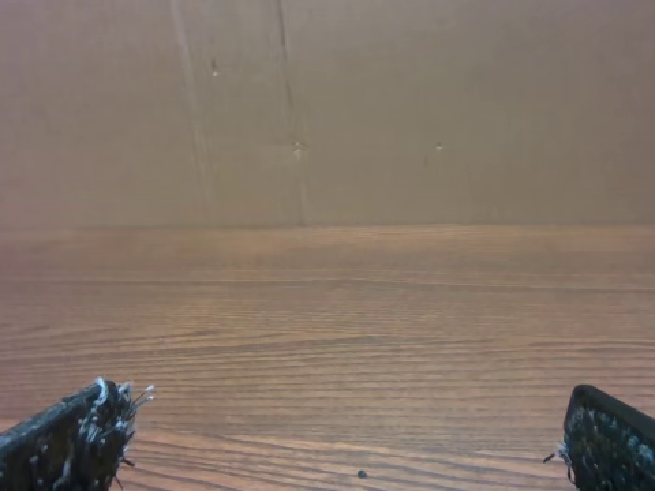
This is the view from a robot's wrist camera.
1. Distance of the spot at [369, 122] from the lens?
About 58.3 centimetres from the camera.
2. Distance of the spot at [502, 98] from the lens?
About 53.8 centimetres from the camera.
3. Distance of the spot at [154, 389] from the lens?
About 37.7 centimetres from the camera.
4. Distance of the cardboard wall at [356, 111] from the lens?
About 57.9 centimetres from the camera.
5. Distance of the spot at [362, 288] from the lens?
About 48.8 centimetres from the camera.
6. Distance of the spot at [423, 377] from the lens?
About 35.7 centimetres from the camera.
